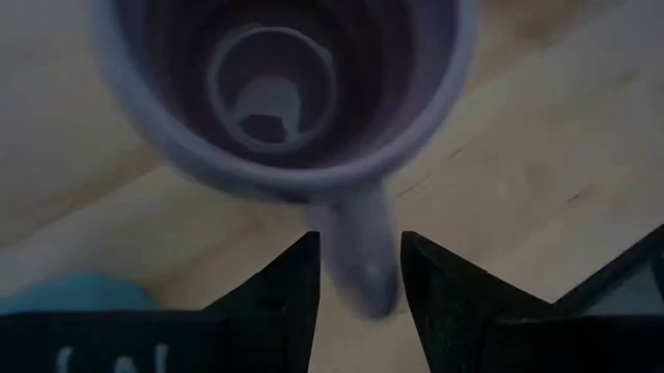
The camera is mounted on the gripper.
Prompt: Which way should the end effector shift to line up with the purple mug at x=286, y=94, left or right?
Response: left

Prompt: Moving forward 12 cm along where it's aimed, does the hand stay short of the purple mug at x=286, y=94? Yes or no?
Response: no

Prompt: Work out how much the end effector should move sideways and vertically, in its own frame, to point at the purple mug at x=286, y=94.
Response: 3.2 cm to the left, 4.4 cm up

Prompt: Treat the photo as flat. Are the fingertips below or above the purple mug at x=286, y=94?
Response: below

